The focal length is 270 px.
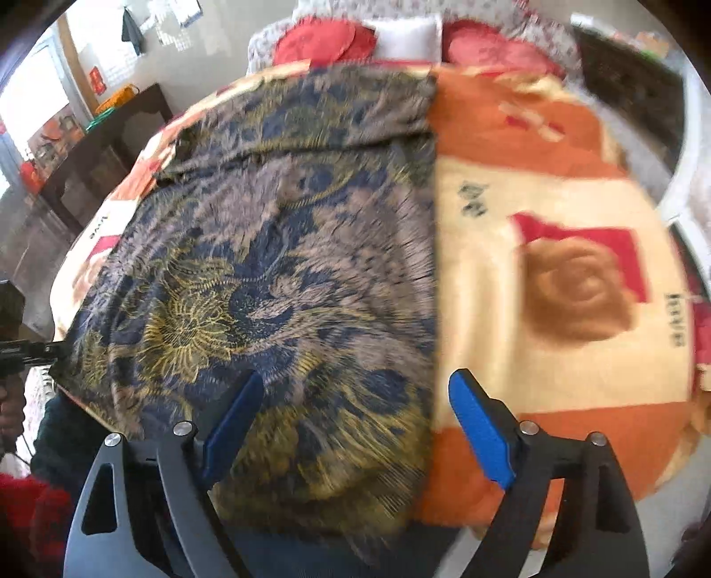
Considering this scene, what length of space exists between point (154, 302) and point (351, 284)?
16.7cm

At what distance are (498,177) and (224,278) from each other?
27.2 cm

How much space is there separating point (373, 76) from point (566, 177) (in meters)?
0.286

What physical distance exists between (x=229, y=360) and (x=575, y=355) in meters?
0.234

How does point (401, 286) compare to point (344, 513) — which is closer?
point (344, 513)

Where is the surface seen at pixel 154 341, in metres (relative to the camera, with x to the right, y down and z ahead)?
(-0.151, 0.031, 0.163)

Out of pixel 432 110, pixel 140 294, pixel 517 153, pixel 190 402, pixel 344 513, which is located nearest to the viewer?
pixel 344 513

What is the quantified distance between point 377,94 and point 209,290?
0.980 ft

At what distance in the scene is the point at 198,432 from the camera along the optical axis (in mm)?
65

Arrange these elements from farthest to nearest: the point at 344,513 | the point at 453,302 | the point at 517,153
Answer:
the point at 517,153, the point at 453,302, the point at 344,513

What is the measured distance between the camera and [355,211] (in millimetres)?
204

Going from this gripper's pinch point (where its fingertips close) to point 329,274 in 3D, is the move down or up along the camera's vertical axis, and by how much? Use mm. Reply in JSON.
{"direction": "up", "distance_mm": 53}

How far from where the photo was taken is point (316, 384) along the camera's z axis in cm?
14.0

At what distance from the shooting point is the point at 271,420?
0.130m

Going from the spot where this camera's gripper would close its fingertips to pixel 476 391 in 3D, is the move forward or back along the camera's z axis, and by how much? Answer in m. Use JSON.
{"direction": "back", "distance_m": 0.038}

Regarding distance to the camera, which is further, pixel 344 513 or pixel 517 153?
pixel 517 153

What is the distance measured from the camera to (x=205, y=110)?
409 mm

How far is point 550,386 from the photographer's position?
140 mm

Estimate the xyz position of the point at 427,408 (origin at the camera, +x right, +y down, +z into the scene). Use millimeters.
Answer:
(36, 55, 128)

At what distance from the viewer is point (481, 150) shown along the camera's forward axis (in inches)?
9.73

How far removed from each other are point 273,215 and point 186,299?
10.1 centimetres

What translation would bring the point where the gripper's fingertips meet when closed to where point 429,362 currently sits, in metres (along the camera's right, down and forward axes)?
(0.039, -0.002, 0.014)

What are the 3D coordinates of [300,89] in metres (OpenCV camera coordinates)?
(-0.086, -0.324, 0.325)

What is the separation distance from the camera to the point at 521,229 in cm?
19.4

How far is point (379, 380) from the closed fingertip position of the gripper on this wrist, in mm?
15

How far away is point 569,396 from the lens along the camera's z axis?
0.438 feet

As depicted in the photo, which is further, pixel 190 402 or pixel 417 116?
pixel 417 116
